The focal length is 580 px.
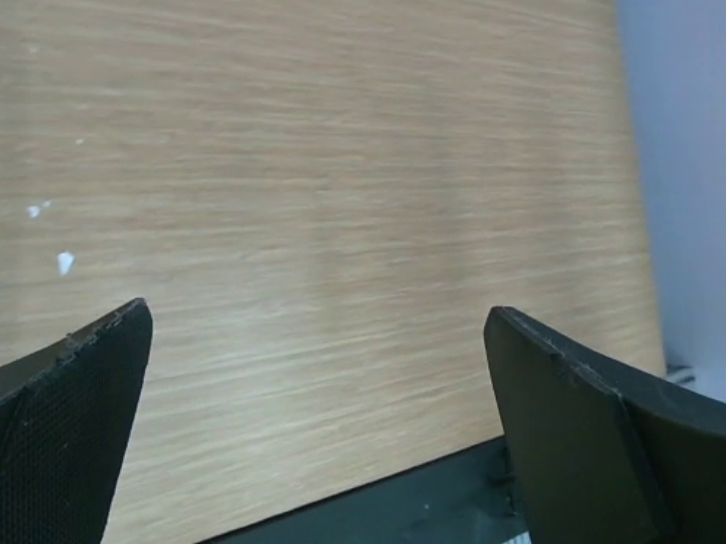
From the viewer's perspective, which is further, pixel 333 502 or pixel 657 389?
pixel 333 502

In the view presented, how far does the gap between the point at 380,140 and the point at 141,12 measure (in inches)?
9.59

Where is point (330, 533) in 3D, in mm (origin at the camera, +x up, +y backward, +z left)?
(-224, -503, 28)

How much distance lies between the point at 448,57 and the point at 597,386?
1.949 ft

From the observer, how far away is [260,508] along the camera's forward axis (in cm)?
47.3

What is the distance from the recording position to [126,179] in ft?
1.399

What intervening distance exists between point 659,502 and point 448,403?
0.529 m

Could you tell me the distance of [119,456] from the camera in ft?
0.408

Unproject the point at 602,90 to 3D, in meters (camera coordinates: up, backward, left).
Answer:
(0.249, -0.787, -0.326)

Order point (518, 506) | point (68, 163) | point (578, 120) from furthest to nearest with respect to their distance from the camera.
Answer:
point (578, 120) → point (518, 506) → point (68, 163)

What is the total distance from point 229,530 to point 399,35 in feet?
1.607

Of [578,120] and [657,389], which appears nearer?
[657,389]

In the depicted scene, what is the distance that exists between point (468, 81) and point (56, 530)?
62.8 centimetres

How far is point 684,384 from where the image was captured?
83.9 cm

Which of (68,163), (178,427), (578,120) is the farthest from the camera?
(578,120)

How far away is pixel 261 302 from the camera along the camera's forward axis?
1.588ft

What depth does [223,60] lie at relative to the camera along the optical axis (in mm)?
477

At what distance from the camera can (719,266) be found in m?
0.813

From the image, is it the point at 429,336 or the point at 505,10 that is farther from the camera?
the point at 505,10

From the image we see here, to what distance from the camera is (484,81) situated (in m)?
0.657

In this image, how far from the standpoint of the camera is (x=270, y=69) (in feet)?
1.647

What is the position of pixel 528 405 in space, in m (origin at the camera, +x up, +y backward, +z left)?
(-0.028, -0.123, -0.034)

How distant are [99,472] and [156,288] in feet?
1.117
